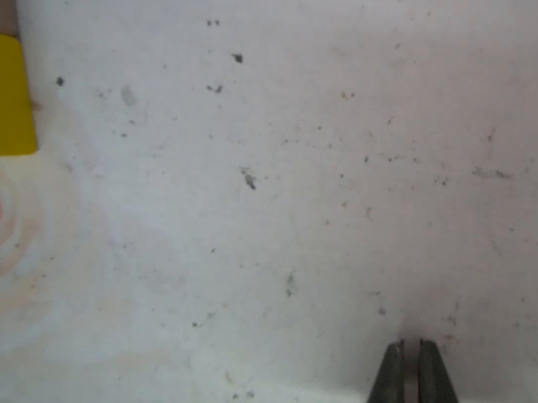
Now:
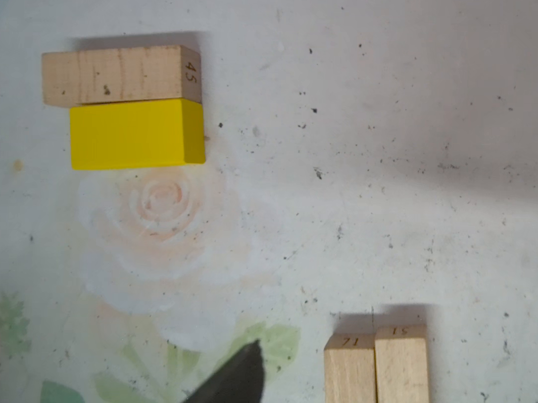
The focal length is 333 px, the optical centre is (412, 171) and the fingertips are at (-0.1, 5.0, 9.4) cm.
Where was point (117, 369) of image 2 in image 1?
out of view
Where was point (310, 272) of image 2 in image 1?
[240, 349]
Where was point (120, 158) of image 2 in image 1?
out of view
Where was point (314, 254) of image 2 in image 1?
[245, 320]
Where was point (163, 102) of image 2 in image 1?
out of view
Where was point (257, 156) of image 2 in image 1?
[133, 144]
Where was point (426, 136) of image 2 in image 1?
[452, 116]
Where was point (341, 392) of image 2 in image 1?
out of view
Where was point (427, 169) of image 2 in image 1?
[453, 178]
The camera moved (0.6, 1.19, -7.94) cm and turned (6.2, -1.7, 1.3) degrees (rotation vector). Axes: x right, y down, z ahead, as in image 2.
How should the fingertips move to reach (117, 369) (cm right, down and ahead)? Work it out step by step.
Same point in image 1: out of view, so can't triangulate
Depth by eye ≈ 18.2 cm
Right of the camera ≈ -16.2 cm
Down from the camera ≈ 10.1 cm
Offset = (right, down, depth) − fingertips = (-16.2, 10.1, 18.2) − (-0.1, 5.0, 9.4) = (-16.1, 5.1, 8.8) cm
If I closed now, would that point be between the fingertips? no
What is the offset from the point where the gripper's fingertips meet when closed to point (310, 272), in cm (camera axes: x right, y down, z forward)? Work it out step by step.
Same point in image 1: (240, 349)
Lens distortion: small
Corrected for the turn = (240, 349) rotated by (-6.2, 1.7, -1.3) degrees = (246, 399)
Parallax in y = 399 − 272 = 127 px
Pixels from centre = 399 − 171 = 228 px
Depth = (focal length × move down − pixels from centre × move ahead) / parallax = (333 × 1.19 − 228 × (-7.94)) / 127 = (396.27 − (-1810.32)) / 127 = 2206.59 / 127 = 17.4 cm
Right of the camera ≈ -5.3 cm
Down from the camera ≈ 4.9 cm
Offset = (right, down, depth) − fingertips = (-5.3, 4.9, 17.4) − (-0.1, 5.0, 9.4) = (-5.2, -0.1, 8.0) cm
If I closed now, would that point be between the fingertips? no
